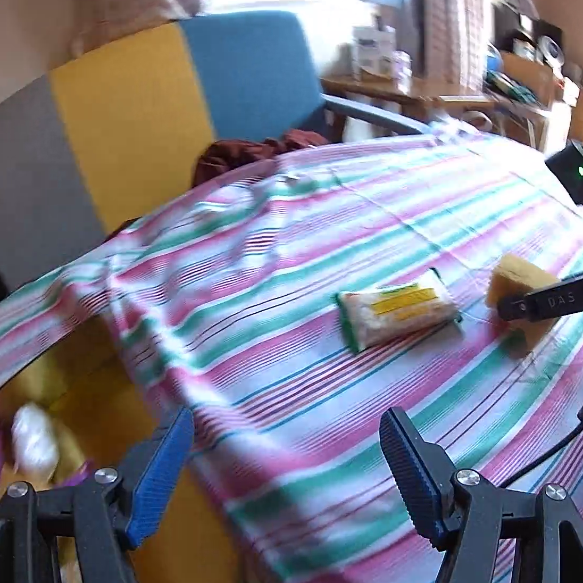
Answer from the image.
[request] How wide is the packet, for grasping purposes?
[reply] 4.1 cm.
